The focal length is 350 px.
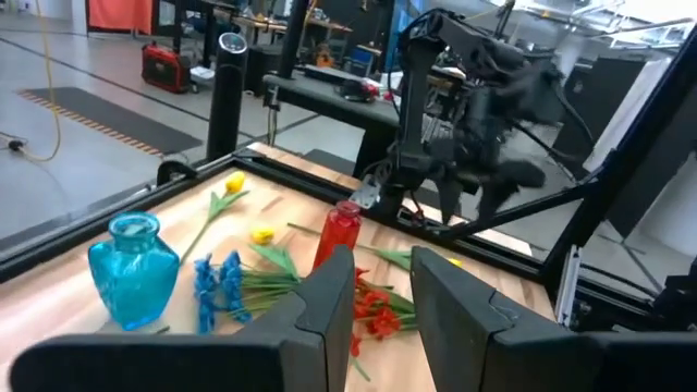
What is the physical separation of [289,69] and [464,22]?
0.65m

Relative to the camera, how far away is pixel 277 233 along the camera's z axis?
627 mm

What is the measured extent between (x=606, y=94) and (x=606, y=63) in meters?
0.47

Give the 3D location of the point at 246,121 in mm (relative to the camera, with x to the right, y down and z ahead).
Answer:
(-1042, -773, 3496)

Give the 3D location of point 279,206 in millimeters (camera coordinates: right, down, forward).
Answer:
(-145, 14, 710)

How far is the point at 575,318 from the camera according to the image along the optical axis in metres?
0.73

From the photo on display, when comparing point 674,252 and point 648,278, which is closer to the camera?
point 648,278

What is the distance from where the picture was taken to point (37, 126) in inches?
92.50

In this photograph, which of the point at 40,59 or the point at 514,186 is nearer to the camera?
the point at 514,186

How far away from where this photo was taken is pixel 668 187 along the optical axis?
3346 millimetres

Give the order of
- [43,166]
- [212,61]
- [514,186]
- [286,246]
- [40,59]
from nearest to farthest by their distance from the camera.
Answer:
[514,186] → [286,246] → [43,166] → [40,59] → [212,61]

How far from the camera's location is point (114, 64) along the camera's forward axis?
389.5 cm

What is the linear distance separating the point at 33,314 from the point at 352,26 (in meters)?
6.11

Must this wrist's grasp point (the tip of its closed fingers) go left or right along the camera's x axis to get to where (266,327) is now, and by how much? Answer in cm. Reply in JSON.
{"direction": "left", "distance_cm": 2.5}

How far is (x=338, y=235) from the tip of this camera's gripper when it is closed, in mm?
399

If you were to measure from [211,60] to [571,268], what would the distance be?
175.78 inches

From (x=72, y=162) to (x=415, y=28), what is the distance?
2314 mm

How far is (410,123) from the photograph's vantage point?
70.8 cm

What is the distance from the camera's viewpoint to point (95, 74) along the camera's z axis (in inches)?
136.45

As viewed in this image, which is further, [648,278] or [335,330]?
[648,278]

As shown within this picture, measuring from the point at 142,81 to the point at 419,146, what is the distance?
3.96 m

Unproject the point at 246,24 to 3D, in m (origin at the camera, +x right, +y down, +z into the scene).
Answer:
(-1.231, -2.050, 4.111)

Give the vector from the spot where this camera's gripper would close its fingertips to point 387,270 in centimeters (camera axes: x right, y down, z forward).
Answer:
(5.2, 10.6, 51.2)

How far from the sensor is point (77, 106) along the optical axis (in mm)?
2787

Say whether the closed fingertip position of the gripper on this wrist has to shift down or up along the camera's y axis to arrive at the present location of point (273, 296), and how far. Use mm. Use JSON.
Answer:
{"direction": "down", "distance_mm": 115}

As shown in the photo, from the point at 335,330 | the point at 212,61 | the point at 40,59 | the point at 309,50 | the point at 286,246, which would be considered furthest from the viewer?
the point at 309,50

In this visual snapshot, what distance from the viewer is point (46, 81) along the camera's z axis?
3031 millimetres
